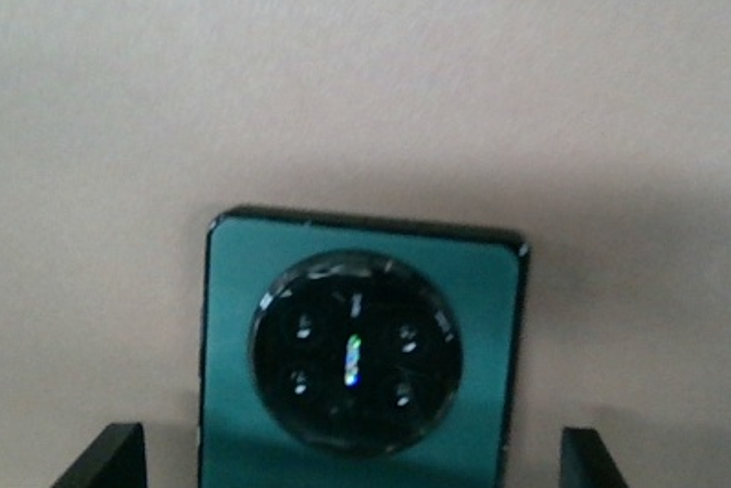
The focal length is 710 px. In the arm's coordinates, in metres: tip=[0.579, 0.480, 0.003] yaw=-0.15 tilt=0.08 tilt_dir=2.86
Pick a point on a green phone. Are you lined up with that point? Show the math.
Green phone: at (350, 426)
Where the gripper would land: (359, 444)
Gap right in the picture ≈ -0.001 m
Gap up in the picture ≈ 0.010 m
Picture right, in the arm's axes = (cos(yaw), sin(yaw)) = (cos(-0.15), sin(-0.15)) = (0.989, -0.149)
Picture up, in the arm's axes = (-sin(yaw), cos(yaw)) = (0.149, 0.989)
Move = gap right × picture right + gap up × picture up = -0.001 × (0.989, -0.149) + 0.010 × (0.149, 0.989) = (0.001, 0.010) m
Goal = tip + move = (0.579, 0.480) + (0.001, 0.010) = (0.580, 0.490) m
Distance to move = √(0.001² + 0.010²) = 0.010 m
Lined up (within 0.02 m)? 0.010 < 0.02, so yes
